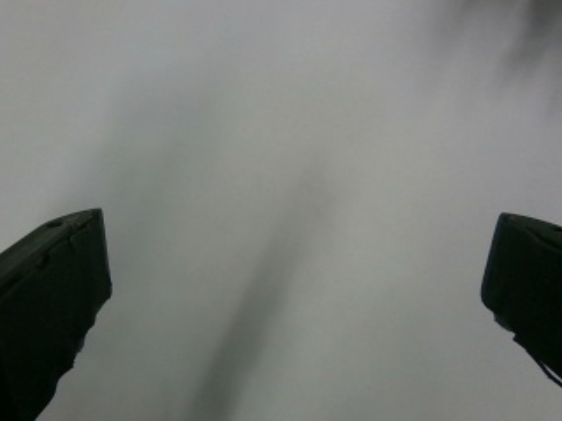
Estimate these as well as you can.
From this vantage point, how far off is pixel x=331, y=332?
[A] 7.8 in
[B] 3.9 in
A
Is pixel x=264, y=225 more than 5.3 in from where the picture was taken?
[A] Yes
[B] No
A
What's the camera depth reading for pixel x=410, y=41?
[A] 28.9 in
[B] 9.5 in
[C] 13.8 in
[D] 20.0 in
B
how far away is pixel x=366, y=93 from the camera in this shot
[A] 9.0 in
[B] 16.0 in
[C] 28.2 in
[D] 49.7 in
A
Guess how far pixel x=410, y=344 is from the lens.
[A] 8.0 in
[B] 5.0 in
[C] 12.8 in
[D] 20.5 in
A
